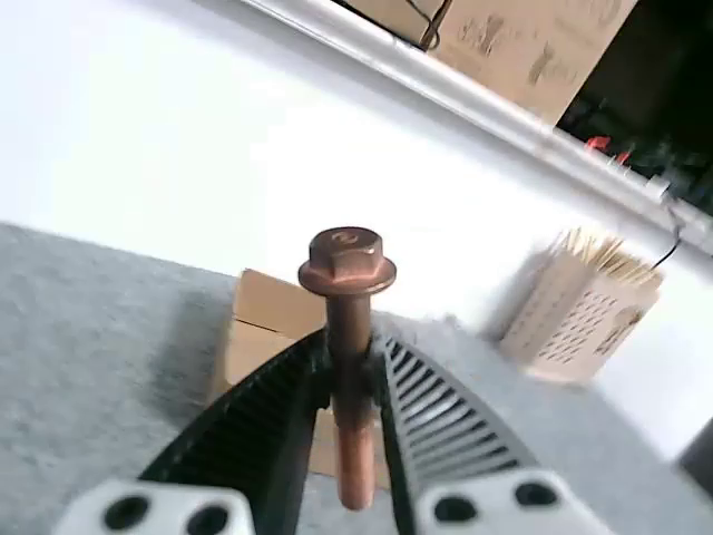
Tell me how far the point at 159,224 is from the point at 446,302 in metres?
0.344

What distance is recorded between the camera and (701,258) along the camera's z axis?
730 millimetres

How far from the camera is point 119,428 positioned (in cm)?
30.0

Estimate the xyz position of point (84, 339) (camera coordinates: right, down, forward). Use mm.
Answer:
(-192, 51, 357)

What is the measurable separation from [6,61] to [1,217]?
0.394 ft

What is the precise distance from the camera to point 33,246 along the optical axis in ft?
1.416

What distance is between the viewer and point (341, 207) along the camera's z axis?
0.509 m

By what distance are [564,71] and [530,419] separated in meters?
0.370

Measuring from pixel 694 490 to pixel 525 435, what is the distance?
0.227 metres

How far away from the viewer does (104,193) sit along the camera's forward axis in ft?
1.376

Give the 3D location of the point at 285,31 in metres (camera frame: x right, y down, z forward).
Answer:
(-0.058, -0.194, 0.418)

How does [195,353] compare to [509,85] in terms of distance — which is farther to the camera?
[509,85]

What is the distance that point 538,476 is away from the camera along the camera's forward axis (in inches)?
3.08

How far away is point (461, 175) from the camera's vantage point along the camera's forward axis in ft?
1.783

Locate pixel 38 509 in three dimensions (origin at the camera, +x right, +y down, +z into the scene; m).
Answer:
(-0.149, 0.114, 0.236)

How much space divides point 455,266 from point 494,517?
54.0 cm

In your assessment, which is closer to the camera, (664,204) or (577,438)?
(577,438)

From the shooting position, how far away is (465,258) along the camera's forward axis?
59.9 cm

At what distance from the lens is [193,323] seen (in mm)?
431

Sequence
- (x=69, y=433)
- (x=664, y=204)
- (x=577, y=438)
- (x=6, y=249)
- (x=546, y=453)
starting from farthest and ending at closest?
(x=664, y=204), (x=577, y=438), (x=546, y=453), (x=6, y=249), (x=69, y=433)

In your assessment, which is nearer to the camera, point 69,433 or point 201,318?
point 69,433

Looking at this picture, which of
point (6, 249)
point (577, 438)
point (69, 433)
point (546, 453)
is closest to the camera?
point (69, 433)

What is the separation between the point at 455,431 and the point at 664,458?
2.090 ft
